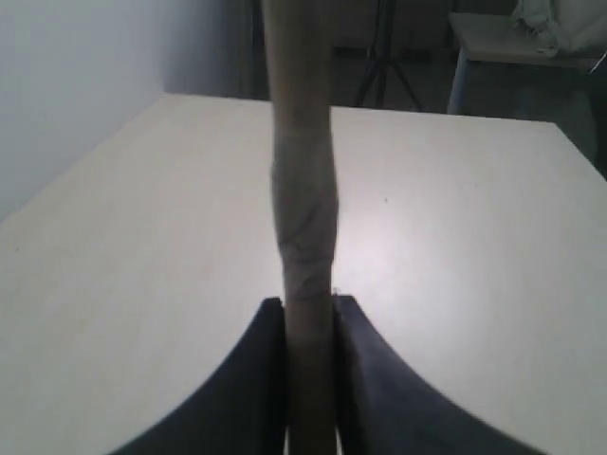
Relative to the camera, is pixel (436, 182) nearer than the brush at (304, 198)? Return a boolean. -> false
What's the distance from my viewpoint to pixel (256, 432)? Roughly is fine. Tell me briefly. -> The depth of pixel (256, 432) is 6 cm.
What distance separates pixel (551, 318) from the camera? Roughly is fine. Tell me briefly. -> Pixel (551, 318) sits 40 cm from the camera.
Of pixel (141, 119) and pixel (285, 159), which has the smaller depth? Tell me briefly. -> In the depth comparison of pixel (141, 119) and pixel (285, 159), the closer one is pixel (285, 159).
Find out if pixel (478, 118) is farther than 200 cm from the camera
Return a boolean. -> false
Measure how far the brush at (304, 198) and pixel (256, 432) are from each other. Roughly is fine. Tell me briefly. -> The segment joining the brush at (304, 198) and pixel (256, 432) has a length of 4 cm.
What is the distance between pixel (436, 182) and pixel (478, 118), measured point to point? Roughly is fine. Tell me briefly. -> Pixel (478, 118) lies at a distance from pixel (436, 182) of about 28 cm.
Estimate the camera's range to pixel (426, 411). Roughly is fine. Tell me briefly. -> Seen from the camera, pixel (426, 411) lies at a depth of 7 cm.
